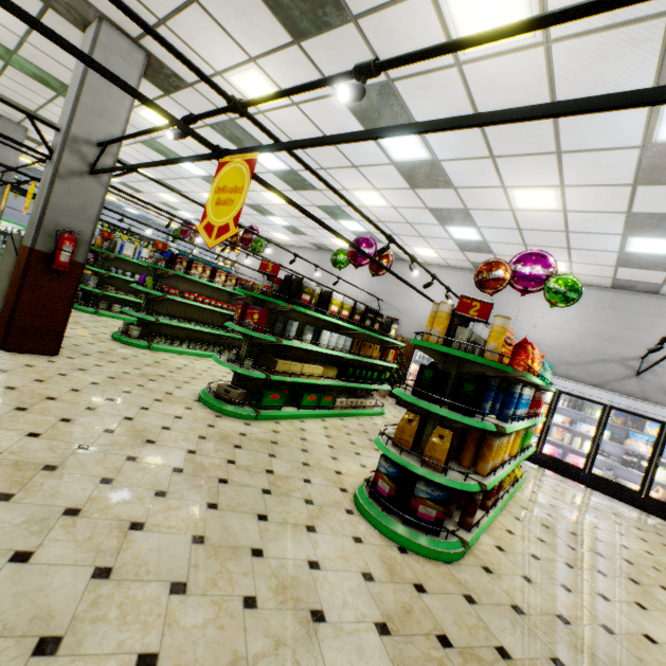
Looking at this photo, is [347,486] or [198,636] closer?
[198,636]

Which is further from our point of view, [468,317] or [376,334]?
[376,334]

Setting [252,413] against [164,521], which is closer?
[164,521]

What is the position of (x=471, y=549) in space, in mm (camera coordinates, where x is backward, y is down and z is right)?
(-3538, 2262, 1451)

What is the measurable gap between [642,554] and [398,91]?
7319 mm

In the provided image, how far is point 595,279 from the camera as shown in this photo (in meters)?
8.73

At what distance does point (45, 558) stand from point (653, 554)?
7374 millimetres

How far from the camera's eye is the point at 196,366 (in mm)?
7675

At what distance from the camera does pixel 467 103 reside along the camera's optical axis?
4308 millimetres

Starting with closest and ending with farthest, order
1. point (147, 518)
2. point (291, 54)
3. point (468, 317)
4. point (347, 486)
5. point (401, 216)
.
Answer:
point (147, 518) < point (468, 317) < point (347, 486) < point (291, 54) < point (401, 216)

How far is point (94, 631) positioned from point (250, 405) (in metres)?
3.94

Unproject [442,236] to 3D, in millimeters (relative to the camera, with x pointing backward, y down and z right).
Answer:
(-9150, -2596, 2943)

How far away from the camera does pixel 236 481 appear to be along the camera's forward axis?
3422 mm

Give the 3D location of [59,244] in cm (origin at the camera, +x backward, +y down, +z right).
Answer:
(-500, -131, -403)

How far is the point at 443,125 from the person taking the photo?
1.71m

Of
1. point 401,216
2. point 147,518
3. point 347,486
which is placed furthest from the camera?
point 401,216

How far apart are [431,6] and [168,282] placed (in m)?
7.41

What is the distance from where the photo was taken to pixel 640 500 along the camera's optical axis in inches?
290

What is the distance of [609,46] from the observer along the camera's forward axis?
3.12m

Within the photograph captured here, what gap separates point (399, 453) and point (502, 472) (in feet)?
4.92

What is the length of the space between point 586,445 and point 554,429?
80cm

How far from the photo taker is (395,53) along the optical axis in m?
3.92

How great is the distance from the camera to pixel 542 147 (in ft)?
15.3
